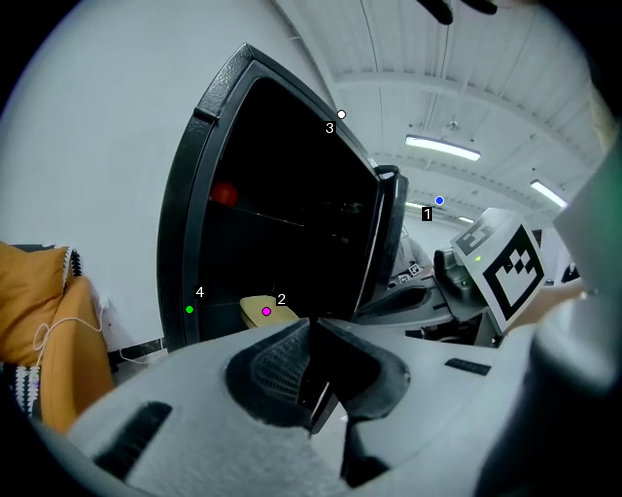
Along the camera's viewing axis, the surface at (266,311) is 0.4 m out.
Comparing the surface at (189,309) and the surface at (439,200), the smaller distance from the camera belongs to the surface at (189,309).
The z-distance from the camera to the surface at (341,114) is 1.8 m.
